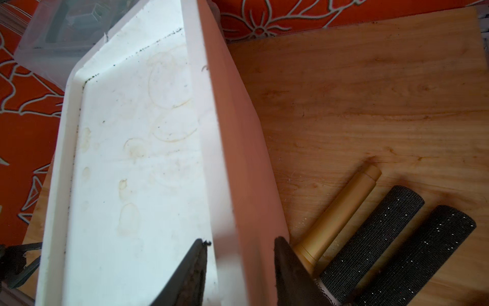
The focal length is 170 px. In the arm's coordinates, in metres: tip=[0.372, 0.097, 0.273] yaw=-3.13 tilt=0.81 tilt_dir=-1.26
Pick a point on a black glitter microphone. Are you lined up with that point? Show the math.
Black glitter microphone: pixel (435, 240)
Going straight down, the gripper lands at: (241, 248)
Gap right in the picture ≈ 0.216 m
Gap up in the picture ≈ -0.019 m (measured parallel to the ground, though from here the point appears above the landing spot)
Picture right, in the arm's axes = (cos(yaw), sin(yaw)) = (cos(-3.13), sin(-3.13)) = (-1.000, -0.012)
Picture up, in the arm's axes = (-sin(yaw), cos(yaw)) = (0.012, -1.000)
Move = gap right × picture right + gap up × picture up = 0.216 × (-1.000, -0.012) + (-0.019) × (0.012, -1.000) = (-0.216, 0.016) m
New position = tip + move = (0.372, 0.097) + (-0.216, 0.016) = (0.156, 0.113) m
Distance to move = √((-0.216)² + 0.016²) = 0.217 m
Lined up (within 0.02 m)? 0.217 ≥ 0.02, so no
